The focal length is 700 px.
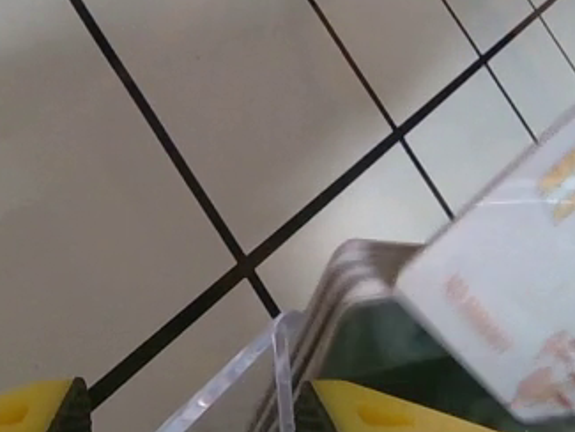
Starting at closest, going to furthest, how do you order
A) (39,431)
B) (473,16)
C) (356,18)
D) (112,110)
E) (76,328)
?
(39,431) → (76,328) → (112,110) → (356,18) → (473,16)

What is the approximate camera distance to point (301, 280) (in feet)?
0.648

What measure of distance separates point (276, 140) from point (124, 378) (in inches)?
3.55

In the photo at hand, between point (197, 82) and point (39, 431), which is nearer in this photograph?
point (39, 431)

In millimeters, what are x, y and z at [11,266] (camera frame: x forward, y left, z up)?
(138, 56, -11)

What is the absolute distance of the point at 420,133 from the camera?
0.270 m

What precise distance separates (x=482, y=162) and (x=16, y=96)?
0.201 m

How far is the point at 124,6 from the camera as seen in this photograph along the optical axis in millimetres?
185

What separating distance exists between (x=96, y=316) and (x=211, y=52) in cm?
9.2

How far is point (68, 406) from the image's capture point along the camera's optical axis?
85mm

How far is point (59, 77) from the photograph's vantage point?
16.2 cm

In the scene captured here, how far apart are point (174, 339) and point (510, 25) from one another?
286mm

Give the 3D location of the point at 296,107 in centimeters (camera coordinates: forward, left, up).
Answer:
(22.3, -0.3, 3.5)

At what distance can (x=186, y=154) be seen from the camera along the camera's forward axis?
18.3cm

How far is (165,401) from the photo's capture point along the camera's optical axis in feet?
0.504

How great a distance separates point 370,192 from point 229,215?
6.5cm

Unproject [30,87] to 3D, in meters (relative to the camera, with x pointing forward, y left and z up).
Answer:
(0.155, 0.060, 0.030)

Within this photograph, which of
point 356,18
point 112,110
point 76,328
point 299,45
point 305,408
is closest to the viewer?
point 305,408

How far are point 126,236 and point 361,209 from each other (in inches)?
3.57

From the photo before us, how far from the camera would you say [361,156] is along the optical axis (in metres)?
0.239

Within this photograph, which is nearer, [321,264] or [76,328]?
[76,328]

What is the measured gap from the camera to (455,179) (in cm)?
27.6
